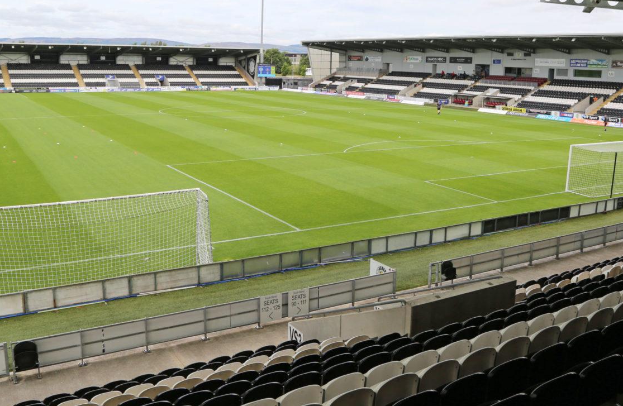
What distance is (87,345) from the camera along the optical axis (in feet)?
40.4

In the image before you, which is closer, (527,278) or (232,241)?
(527,278)

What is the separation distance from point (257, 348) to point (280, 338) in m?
0.90

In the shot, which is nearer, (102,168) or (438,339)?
(438,339)

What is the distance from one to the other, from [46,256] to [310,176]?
14.0 meters

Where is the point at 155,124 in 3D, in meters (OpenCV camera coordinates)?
(-12.45, -6.30, 49.25)

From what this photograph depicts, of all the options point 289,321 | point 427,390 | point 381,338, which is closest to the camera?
point 427,390

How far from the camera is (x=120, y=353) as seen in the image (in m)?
12.9

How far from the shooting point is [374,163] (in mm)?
34483

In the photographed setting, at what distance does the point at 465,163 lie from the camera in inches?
1377

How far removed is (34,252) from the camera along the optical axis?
20.4 metres

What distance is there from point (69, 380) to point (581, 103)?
65.5 meters

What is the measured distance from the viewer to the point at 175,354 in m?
12.8

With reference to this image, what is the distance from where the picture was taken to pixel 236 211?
24.7 metres

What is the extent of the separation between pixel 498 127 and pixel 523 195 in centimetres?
2759

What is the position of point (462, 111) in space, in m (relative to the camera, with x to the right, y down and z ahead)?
(17.70, -10.75, 69.39)

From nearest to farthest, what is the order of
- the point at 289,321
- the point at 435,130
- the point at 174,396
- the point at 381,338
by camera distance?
1. the point at 174,396
2. the point at 381,338
3. the point at 289,321
4. the point at 435,130

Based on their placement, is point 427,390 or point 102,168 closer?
point 427,390

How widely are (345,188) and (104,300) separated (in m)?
14.7

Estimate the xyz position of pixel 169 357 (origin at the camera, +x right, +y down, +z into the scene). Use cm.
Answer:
(-287, 314, 1266)

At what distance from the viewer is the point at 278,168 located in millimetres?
32515

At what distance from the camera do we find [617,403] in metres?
6.42

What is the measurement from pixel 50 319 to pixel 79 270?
13.3 feet
